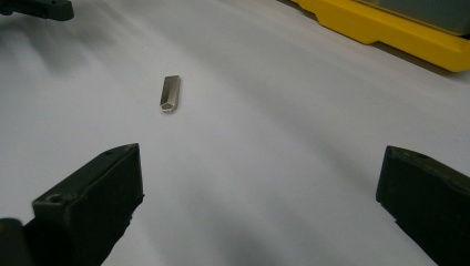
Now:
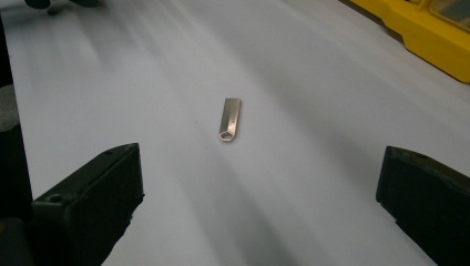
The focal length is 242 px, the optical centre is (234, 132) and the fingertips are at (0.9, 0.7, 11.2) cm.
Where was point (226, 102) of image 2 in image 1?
[166, 80]
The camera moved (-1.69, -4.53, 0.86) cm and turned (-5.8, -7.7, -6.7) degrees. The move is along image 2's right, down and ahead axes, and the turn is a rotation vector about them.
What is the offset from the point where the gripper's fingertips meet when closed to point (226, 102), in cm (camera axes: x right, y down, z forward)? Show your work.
Same point in image 1: (166, 80)
Lens distortion: small
With the camera's turn undone = (166, 80) rotated by (5.8, 7.7, 6.7) degrees = (206, 50)
Shift in y = 50 - 102 = -52 px
Pixels from centre = 50 - 132 = -82 px
Depth = (focal length * move down - pixels from centre * move ahead) / shift = (242 * (-4.53) - (-82) * 0.86) / (-52) = (-1096.26 - (-70.52)) / (-52) = -1025.74 / (-52) = 19.7 cm
Right of the camera = (x - centre x) * depth / focal length = (226 - 234) * 19.7 / 242 = -0.7 cm
Down from the camera = (y - centre y) * depth / focal length = (102 - 132) * 19.7 / 242 = -2.4 cm
Offset = (right, down, depth) - fingertips = (-0.7, -2.4, 19.7) - (0.9, 0.7, 11.2) = (-1.6, -3.1, 8.5) cm
Between the fingers? no
